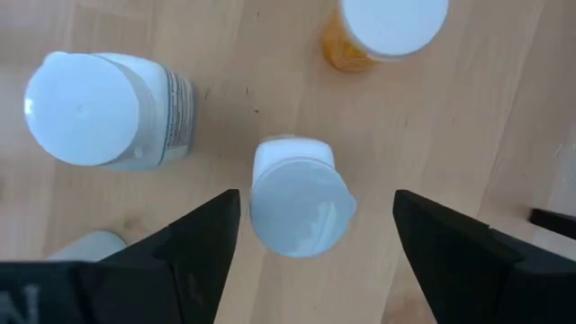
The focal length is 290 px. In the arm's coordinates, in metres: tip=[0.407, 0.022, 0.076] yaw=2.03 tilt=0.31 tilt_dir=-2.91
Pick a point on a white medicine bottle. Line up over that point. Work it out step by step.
White medicine bottle: at (297, 207)
Going straight down, the gripper lands at: (315, 212)
Gap right in the picture ≈ -0.007 m
Gap up in the picture ≈ 0.002 m
Picture right, in the arm's axes = (cos(yaw), sin(yaw)) = (cos(2.03), sin(2.03)) = (-0.443, 0.896)
Picture up, in the arm's axes = (-sin(yaw), cos(yaw)) = (-0.896, -0.443)
Move = gap right · picture right + gap up · picture up = -0.007 · (-0.443, 0.896) + 0.002 · (-0.896, -0.443) = (0.001, -0.007) m
Goal = tip + move = (0.407, 0.022) + (0.001, -0.007) = (0.408, 0.015) m
Distance to move = √(0.001² + (-0.007)²) = 0.007 m
Already lined up (within 0.02 m)? 0.007 < 0.02, so yes
